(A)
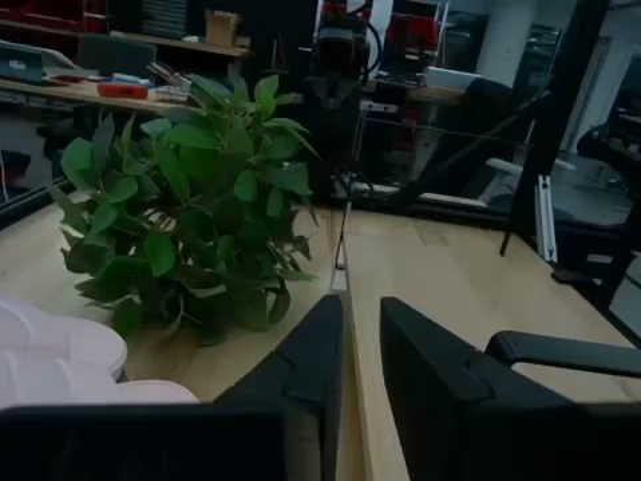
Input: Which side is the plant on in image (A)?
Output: Left
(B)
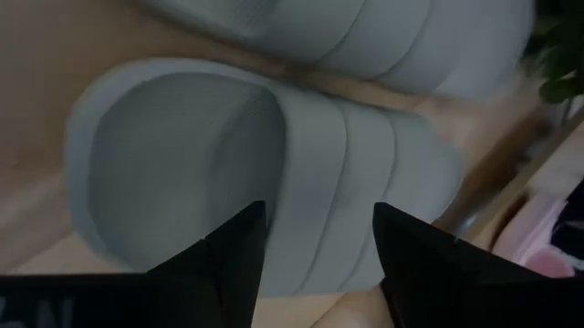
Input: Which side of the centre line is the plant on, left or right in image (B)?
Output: Right
